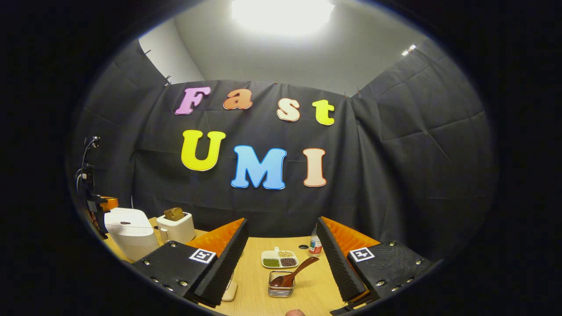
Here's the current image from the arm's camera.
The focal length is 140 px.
Operator: what depth is the surface at column 279, row 61 at
Robot: 182.0 cm
Operator: Which has the larger distance to the camera, the surface at column 350, row 85 or the surface at column 282, row 144?
Robot: the surface at column 350, row 85
Operator: How far off is the surface at column 279, row 61 from the surface at column 194, row 188?
Robot: 242.0 cm
Operator: Say which is nearer to the lens: the surface at column 183, row 152 or the surface at column 297, row 101.
Robot: the surface at column 183, row 152
Operator: How far off is the surface at column 194, row 188 from whoever took this picture?
Robot: 77.5 cm
Operator: Give the depth of the surface at column 235, row 73 relative to the camera.
Robot: 211.7 cm
Operator: Based on this photo, what's the distance between the surface at column 297, row 101 and the surface at column 282, row 144?
Robot: 46.6 cm
